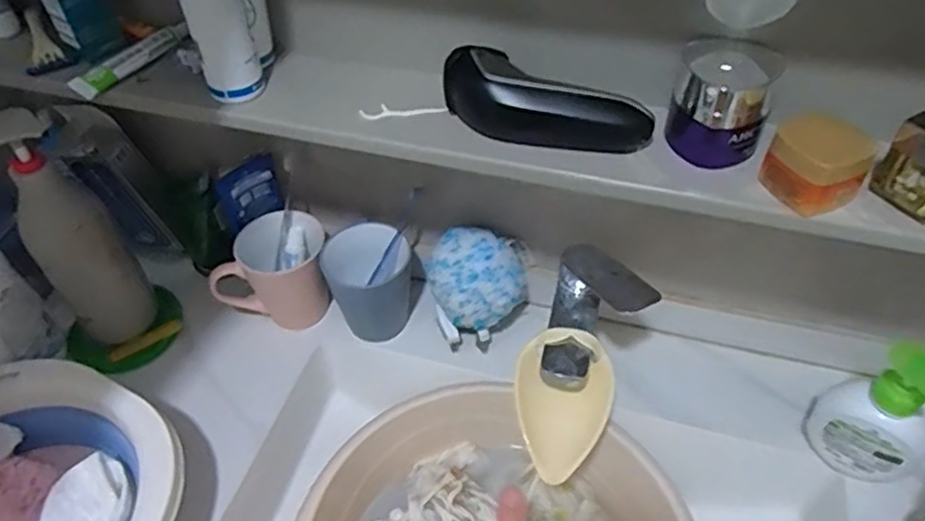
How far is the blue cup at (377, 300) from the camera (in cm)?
71.5
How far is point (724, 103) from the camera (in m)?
0.45
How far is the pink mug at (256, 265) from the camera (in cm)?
73.6
